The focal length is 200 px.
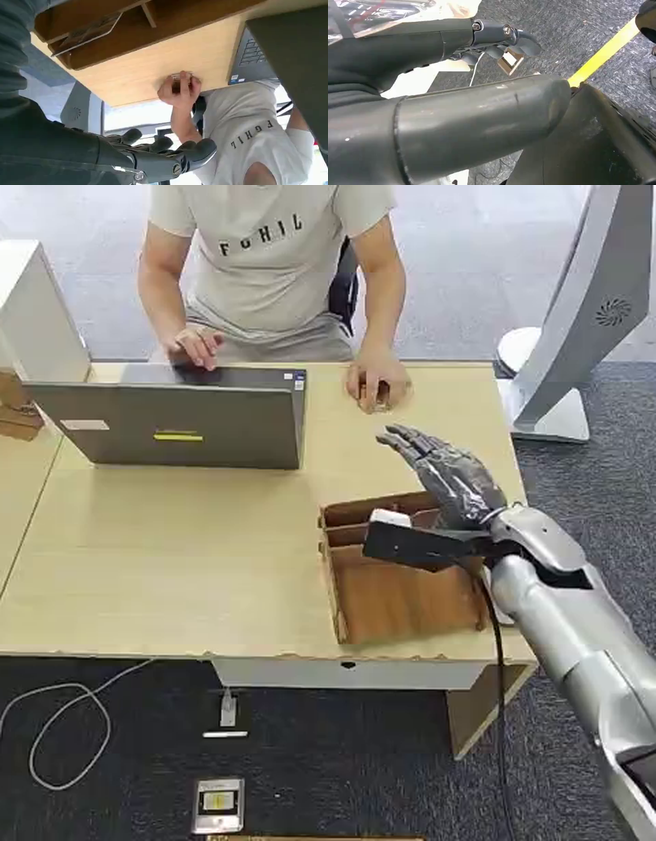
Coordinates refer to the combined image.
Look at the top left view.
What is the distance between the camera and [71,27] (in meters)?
0.176

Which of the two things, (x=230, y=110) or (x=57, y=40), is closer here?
(x=57, y=40)

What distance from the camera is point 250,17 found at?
0.349 m

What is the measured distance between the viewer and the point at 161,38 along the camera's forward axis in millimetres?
172

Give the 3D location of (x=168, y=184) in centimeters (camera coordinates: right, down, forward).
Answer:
(7.1, 137.0, 290.4)

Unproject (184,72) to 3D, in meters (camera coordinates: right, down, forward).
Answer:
(0.052, -0.050, 0.500)

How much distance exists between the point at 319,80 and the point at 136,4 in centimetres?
23.7

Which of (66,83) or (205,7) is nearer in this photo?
(205,7)

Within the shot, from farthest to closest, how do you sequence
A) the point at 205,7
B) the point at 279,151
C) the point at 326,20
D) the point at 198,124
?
the point at 198,124 > the point at 279,151 > the point at 326,20 > the point at 205,7

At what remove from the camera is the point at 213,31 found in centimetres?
37.5

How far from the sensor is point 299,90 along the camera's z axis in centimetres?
24.3

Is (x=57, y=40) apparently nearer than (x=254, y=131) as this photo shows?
Yes

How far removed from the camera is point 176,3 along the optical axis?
0.598ft

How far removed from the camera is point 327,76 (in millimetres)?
246

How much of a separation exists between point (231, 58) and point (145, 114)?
227.9 centimetres

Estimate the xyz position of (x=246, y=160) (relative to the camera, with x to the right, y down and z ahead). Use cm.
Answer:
(32.4, 26.9, 77.6)

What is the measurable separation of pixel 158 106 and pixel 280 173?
1799 millimetres

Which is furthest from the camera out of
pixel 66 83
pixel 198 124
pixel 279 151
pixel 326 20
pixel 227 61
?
pixel 66 83

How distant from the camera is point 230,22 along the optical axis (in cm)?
35.7

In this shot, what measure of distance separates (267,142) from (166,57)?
60.7cm

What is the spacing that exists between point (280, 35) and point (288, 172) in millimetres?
676

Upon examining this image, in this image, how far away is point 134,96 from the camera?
59.2 cm

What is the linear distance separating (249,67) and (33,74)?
1.701 meters
